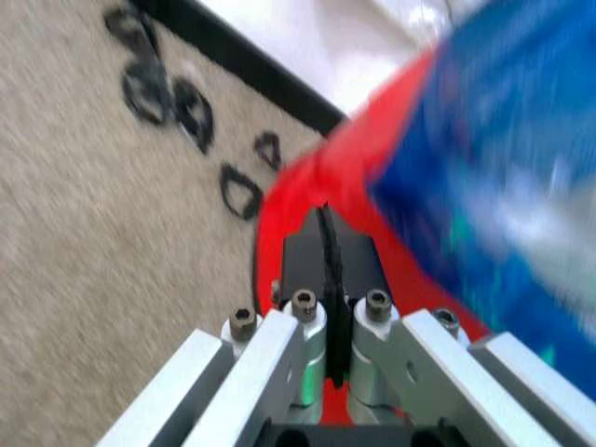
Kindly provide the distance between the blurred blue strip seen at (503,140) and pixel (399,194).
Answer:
3.3 cm.
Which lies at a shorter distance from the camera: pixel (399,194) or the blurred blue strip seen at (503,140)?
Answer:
The blurred blue strip seen at (503,140).
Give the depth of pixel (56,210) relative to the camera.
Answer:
26.4 cm.
